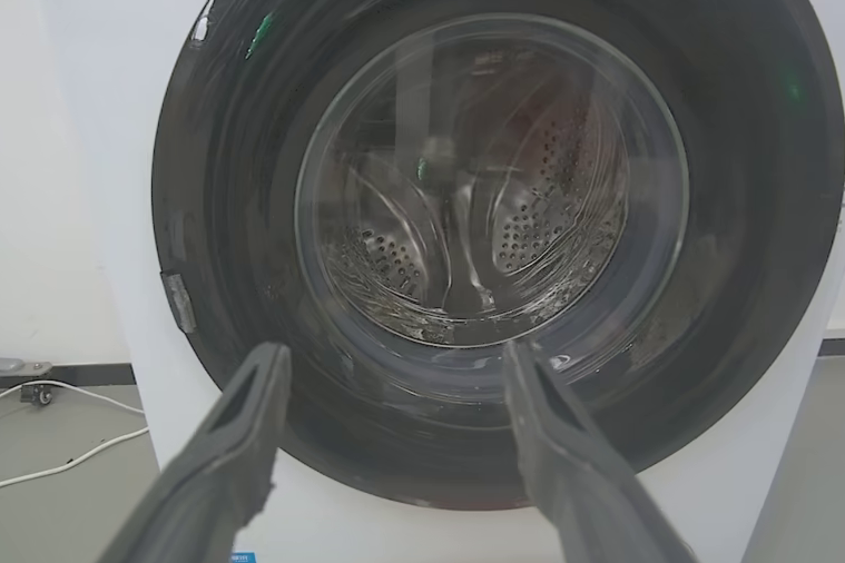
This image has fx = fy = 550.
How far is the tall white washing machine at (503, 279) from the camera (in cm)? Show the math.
Real size ≈ 60.3 cm
Edge pixels: (110, 279), (838, 279)
Apparent size = 838 - 110 = 728 px
Distance from the camera = focal length * real size / apparent size = 550 * 60.3 / 728 = 45.6 cm
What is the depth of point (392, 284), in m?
0.500
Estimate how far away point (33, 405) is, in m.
1.111
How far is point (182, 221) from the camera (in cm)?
38.6
